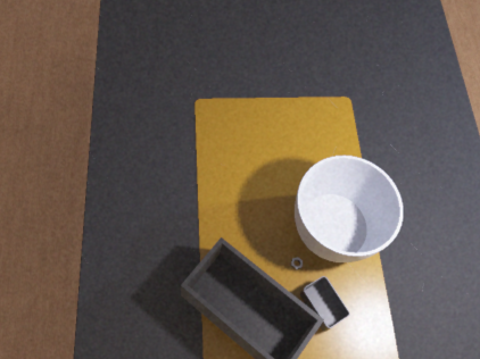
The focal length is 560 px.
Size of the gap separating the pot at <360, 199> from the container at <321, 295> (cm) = 3 centimeters
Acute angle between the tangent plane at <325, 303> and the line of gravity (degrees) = 89°
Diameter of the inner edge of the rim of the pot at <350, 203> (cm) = 17 centimeters
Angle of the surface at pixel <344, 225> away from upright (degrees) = 90°
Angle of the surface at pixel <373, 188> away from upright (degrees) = 9°
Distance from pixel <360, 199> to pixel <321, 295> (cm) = 20 centimeters
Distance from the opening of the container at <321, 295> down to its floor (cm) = 4 centimeters
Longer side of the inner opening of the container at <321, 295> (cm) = 7 centimeters
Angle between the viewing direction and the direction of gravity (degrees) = 23°
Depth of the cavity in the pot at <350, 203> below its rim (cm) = 12 centimeters
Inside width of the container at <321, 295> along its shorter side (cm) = 5 centimeters
